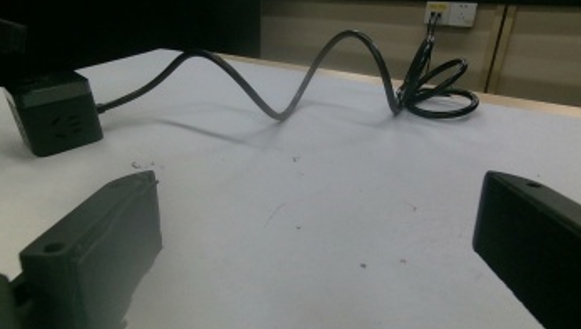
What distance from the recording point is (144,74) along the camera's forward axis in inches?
20.49

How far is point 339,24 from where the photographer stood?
5.116 feet

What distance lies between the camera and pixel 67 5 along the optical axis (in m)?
0.781

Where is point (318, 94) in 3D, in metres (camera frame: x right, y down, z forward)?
(0.032, -0.083, 0.430)

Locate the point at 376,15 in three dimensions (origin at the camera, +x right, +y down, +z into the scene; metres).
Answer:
(0.345, -0.597, 1.458)

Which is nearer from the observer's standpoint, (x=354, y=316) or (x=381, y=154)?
(x=354, y=316)

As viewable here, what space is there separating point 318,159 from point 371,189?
5.5 cm

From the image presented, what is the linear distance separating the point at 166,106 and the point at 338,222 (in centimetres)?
27.1

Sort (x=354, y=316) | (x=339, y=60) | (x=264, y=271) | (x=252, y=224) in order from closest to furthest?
(x=354, y=316) → (x=264, y=271) → (x=252, y=224) → (x=339, y=60)

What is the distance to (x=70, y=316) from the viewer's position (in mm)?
60

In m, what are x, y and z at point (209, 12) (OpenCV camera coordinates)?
(-0.250, -0.469, 1.109)

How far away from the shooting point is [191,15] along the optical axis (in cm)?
105.8

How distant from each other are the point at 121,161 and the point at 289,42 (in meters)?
1.559

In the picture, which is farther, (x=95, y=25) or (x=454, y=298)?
(x=95, y=25)

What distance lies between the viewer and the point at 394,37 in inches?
57.13

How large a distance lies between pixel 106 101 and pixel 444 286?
411 mm

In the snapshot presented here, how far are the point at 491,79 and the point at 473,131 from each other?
117.8 cm

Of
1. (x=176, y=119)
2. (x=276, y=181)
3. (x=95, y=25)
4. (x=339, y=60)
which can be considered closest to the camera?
(x=276, y=181)

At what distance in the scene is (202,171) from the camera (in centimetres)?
28.0

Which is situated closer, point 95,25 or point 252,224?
point 252,224

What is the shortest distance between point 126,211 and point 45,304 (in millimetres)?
22

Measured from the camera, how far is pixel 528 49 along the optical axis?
1.228 m

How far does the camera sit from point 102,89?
1.525 feet
